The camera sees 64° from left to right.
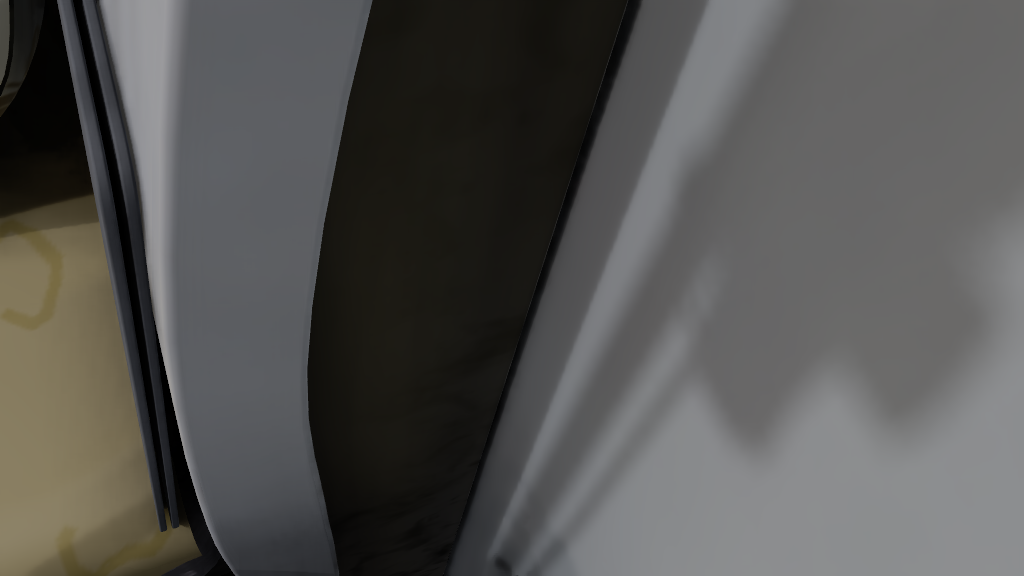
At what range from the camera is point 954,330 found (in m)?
0.111

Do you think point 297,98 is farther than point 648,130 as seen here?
No

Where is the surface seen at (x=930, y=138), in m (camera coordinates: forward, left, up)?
(0.107, -0.055, 0.019)

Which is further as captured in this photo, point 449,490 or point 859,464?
point 449,490

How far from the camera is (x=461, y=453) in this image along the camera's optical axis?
357 millimetres

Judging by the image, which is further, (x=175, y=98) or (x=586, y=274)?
(x=586, y=274)

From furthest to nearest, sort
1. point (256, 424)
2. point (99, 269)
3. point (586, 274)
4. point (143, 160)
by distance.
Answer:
point (99, 269) → point (256, 424) → point (586, 274) → point (143, 160)

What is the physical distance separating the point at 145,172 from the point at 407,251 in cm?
6.3

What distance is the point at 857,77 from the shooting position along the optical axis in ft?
0.379

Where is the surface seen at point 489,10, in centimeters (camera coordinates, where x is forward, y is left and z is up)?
(14.6, 0.4, 4.9)

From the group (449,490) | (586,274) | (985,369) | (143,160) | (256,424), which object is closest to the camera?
(985,369)

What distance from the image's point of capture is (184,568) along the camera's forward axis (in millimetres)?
413

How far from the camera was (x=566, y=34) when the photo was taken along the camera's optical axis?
0.159 meters

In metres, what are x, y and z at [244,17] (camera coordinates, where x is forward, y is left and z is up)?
(0.123, 0.040, 0.041)

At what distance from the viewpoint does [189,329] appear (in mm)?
187

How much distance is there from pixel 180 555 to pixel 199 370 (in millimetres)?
225

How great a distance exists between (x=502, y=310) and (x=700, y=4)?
0.127 metres

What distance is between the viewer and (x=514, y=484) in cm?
34.8

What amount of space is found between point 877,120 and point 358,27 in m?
0.080

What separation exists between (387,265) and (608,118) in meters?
0.065

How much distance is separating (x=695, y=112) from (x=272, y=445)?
0.175 meters

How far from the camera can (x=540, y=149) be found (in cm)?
18.8

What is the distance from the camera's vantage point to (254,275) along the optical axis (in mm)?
179
